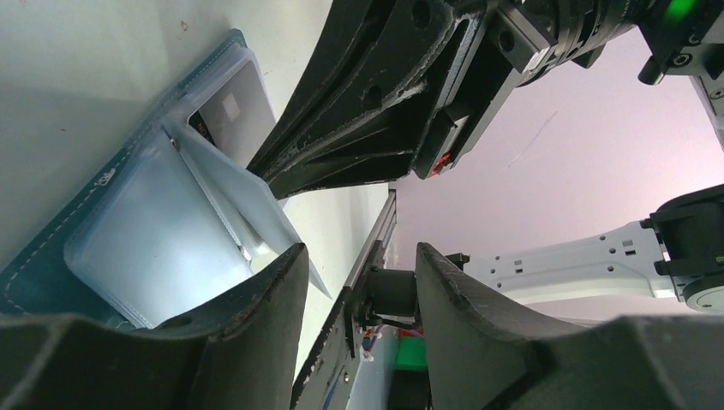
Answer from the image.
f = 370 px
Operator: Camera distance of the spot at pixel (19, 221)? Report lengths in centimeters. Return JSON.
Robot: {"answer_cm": 9.9}
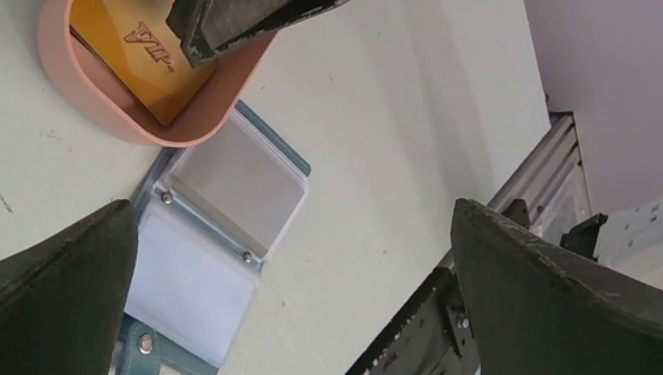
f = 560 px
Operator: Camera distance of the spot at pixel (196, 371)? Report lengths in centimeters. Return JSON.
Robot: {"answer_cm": 32.8}
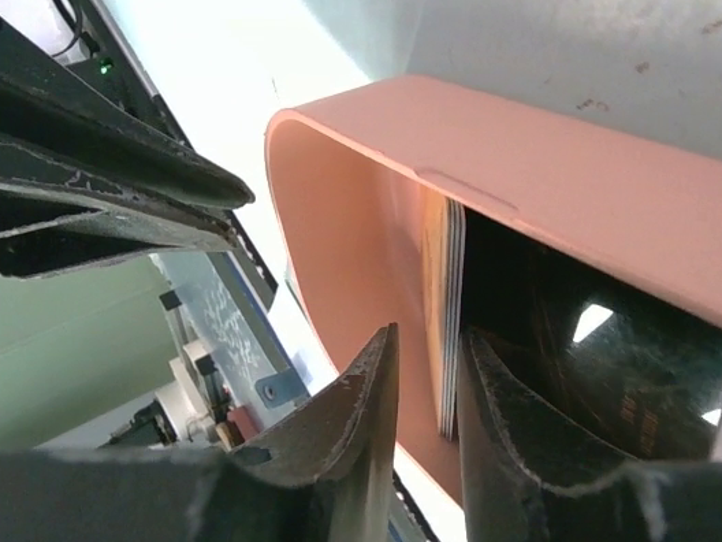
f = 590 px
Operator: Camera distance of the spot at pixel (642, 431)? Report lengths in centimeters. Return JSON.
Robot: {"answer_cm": 13.1}
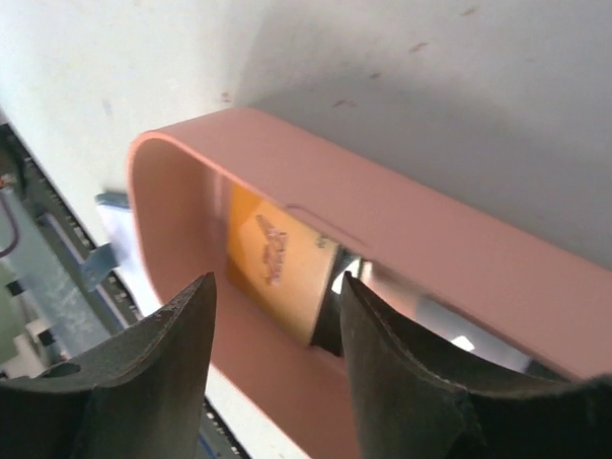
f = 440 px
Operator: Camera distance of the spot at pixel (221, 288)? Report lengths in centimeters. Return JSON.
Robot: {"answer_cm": 20.3}
